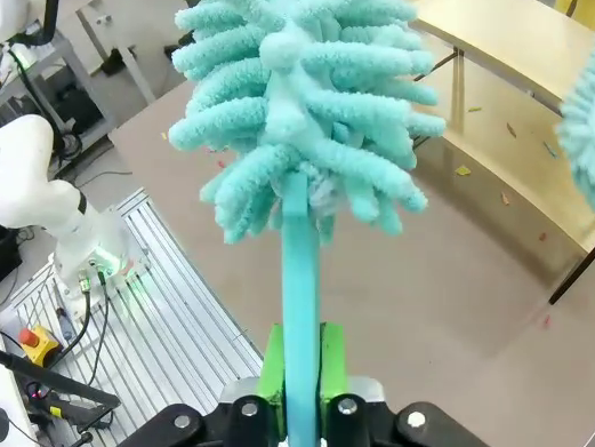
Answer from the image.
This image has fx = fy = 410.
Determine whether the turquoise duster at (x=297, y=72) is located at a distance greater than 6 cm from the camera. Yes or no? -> Yes
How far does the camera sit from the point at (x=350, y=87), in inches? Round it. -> 4 in
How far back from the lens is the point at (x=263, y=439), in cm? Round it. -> 9 cm
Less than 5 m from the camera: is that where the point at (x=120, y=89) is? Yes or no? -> Yes
